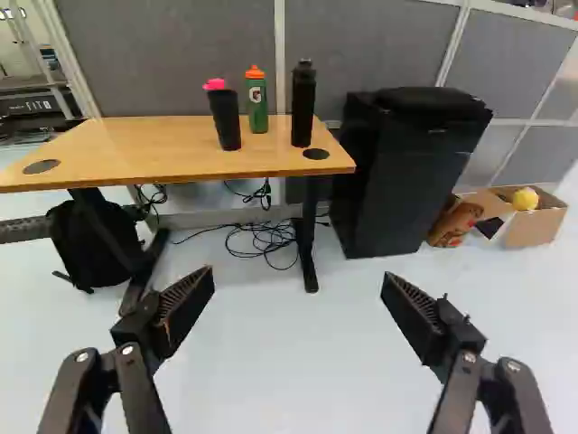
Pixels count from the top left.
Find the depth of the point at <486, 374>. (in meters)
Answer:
I'd say 0.100 meters.
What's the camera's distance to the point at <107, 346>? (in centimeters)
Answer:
That's 86.3 centimeters.
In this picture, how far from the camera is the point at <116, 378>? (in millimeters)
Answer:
The camera is 103 millimeters from the point at <116, 378>.
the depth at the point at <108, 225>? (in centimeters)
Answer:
That's 92.4 centimeters.
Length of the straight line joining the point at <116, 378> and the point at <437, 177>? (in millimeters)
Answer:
Just about 1194 millimeters.
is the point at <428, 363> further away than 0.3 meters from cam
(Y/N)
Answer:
N
